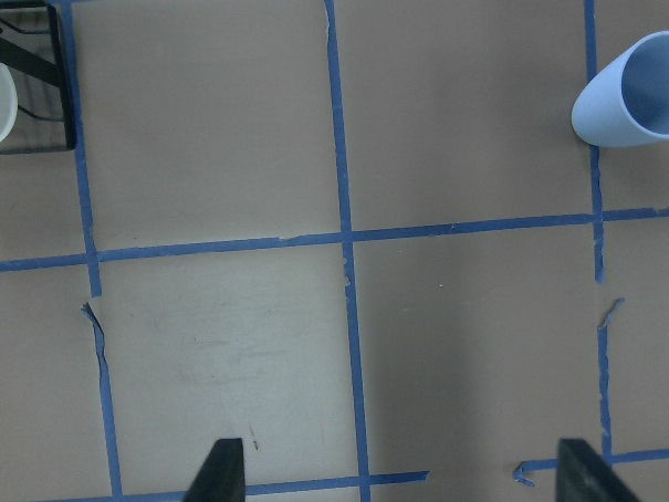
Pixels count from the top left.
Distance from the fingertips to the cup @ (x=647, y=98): 43 cm.
